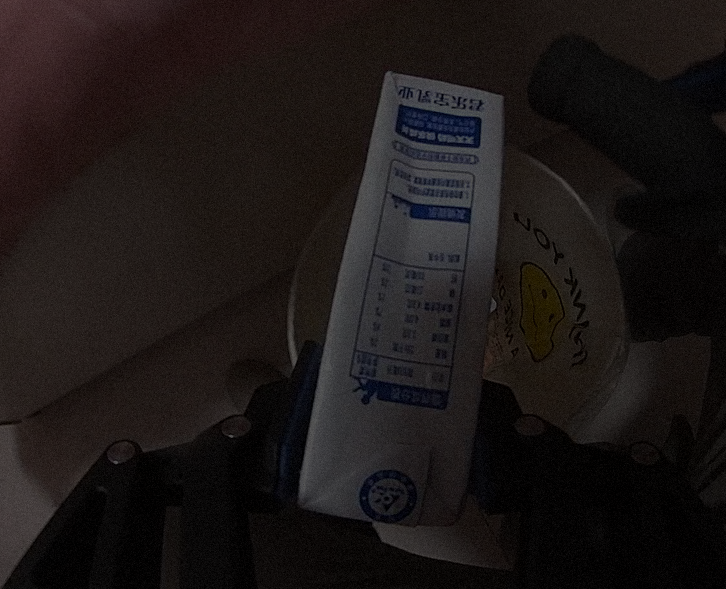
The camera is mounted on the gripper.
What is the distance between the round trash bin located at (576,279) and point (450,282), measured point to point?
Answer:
About 278 millimeters.
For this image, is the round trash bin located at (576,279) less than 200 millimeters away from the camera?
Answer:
Nope.
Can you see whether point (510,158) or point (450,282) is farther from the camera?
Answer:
Point (510,158).
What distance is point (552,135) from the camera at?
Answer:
About 518 millimeters.
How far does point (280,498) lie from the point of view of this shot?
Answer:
About 71 millimeters.
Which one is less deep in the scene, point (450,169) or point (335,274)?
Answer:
Point (450,169).
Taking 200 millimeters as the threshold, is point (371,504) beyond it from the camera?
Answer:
Nope.
